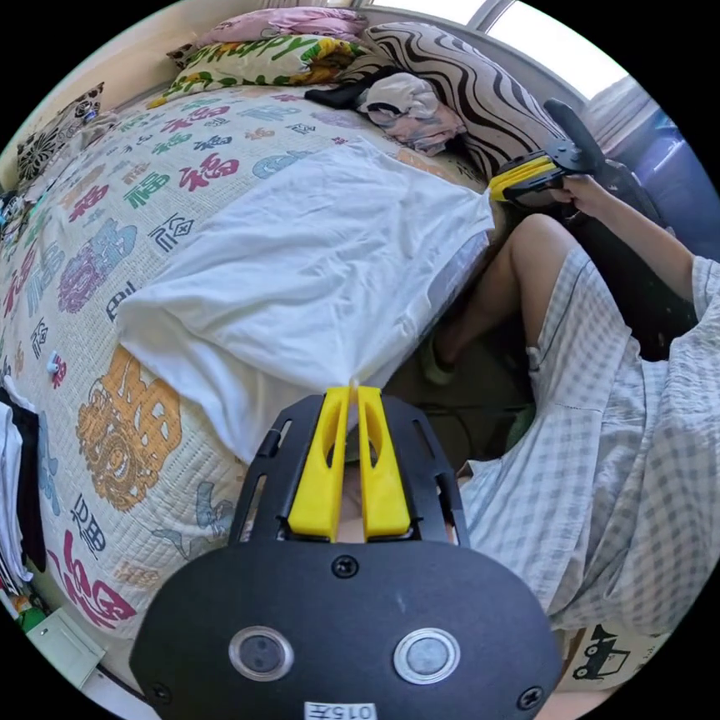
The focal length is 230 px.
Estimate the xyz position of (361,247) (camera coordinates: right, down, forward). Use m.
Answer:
(0.003, -0.150, 0.297)

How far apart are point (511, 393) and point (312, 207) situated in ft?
3.402

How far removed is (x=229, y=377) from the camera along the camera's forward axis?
21.6cm

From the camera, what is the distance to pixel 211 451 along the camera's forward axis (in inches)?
7.78

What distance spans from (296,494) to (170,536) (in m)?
0.256

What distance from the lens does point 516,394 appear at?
0.924 meters

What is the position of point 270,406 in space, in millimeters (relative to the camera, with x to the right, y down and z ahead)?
(-92, 46, 225)

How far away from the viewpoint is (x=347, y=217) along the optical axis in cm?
30.8

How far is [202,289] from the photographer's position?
22.0cm

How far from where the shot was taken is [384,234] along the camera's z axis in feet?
1.024

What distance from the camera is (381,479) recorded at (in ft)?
0.232

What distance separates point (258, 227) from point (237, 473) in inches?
11.81

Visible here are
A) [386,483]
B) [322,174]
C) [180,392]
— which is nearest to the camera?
[386,483]

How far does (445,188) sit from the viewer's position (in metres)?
0.378

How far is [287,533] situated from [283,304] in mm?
234

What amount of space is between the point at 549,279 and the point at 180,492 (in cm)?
58.9

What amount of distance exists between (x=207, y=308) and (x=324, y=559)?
0.254 meters

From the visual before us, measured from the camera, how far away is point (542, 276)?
1.051 ft

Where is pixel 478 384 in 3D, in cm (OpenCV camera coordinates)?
(49.1, 9.3, 89.5)

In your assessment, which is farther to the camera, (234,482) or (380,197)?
(380,197)

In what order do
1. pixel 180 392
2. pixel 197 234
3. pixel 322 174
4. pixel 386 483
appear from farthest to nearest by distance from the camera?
1. pixel 322 174
2. pixel 197 234
3. pixel 180 392
4. pixel 386 483

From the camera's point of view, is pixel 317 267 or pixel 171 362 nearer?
pixel 171 362

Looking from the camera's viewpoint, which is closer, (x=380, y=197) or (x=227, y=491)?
(x=227, y=491)
